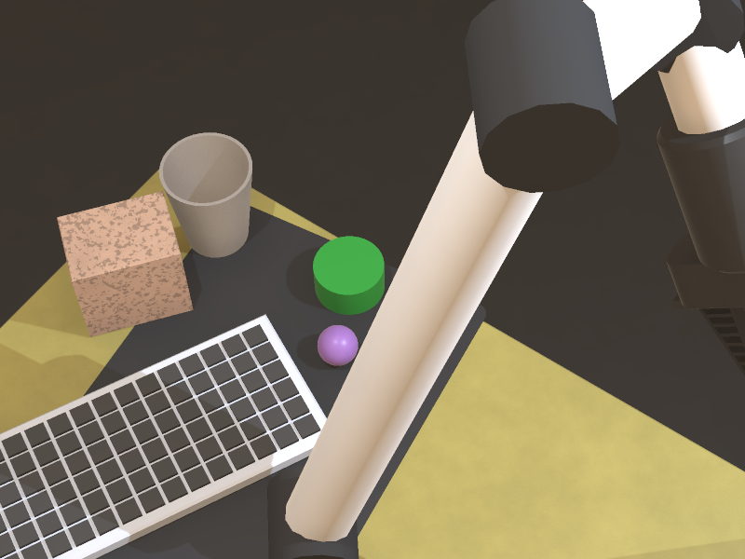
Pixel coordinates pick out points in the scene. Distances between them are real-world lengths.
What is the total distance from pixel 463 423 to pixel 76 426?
1.005 ft

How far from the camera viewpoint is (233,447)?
3.772 ft

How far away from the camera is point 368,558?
1.112 meters

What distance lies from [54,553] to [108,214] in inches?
10.81

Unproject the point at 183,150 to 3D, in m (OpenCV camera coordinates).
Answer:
(-0.158, -0.108, 1.234)

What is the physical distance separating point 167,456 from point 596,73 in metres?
0.661

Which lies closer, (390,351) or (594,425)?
(390,351)

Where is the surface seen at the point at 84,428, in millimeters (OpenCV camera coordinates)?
(-227, 117, 1160)

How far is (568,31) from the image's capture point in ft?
1.903

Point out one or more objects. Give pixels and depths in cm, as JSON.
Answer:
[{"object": "keyboard", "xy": [155, 446], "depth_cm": 115.0}, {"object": "cap", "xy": [349, 275], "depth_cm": 122.0}]

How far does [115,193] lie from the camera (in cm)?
207.0

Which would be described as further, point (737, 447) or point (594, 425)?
point (737, 447)

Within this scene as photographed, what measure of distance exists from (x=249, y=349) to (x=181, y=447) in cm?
10.2

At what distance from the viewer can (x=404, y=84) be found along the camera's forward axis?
217.2 centimetres

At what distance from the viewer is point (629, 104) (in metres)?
2.140

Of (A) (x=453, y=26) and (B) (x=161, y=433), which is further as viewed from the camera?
(A) (x=453, y=26)

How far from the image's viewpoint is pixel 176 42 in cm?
222.9

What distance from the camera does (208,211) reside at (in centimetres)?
119.7
